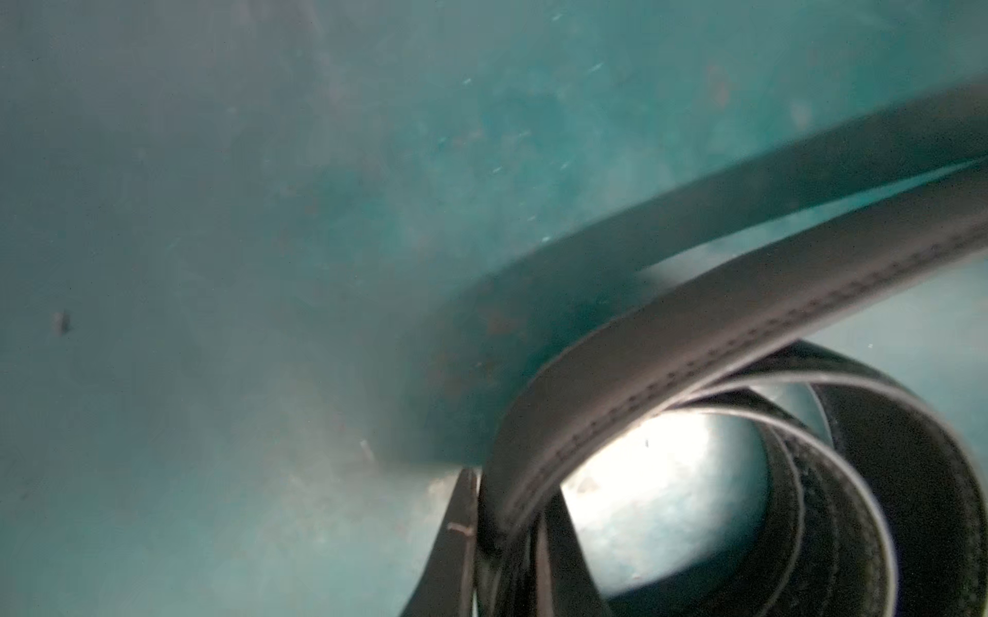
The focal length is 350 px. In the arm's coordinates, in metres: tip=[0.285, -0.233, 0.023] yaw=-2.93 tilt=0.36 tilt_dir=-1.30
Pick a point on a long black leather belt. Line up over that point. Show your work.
Long black leather belt: pixel (872, 536)
Spot straight below the gripper: (491, 465)
Gap right in the image ≈ 0.108 m
Gap up in the image ≈ -0.012 m
Image right, in the arm's axes = (cos(yaw), sin(yaw)) = (cos(-2.93), sin(-2.93)) = (-0.978, -0.210)
Image up, in the arm's axes = (-sin(yaw), cos(yaw)) = (0.210, -0.978)
Move = gap right * image right + gap up * image up = 0.108 * (-0.978, -0.210) + (-0.012) * (0.210, -0.978) = (-0.108, -0.011) m
Goal = tip + move = (0.285, -0.233) + (-0.108, -0.011) = (0.177, -0.244) m
Length of the move = sqrt((-0.108)^2 + (-0.011)^2) = 0.109 m
Lined up already (within 0.02 m)? 0.109 >= 0.02, so no
